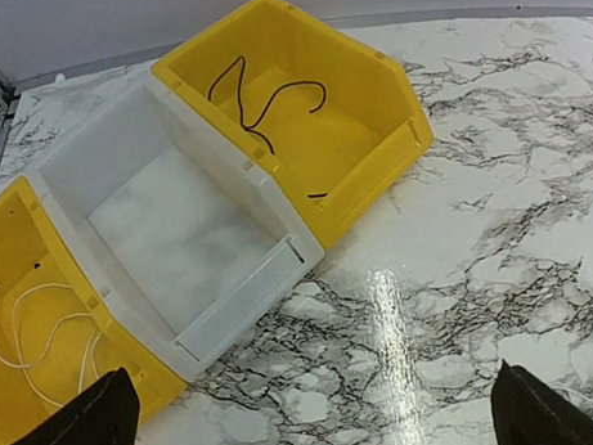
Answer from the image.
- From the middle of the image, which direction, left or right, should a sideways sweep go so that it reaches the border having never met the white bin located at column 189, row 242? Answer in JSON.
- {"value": "right"}
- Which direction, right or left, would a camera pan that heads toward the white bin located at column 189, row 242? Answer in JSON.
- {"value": "left"}
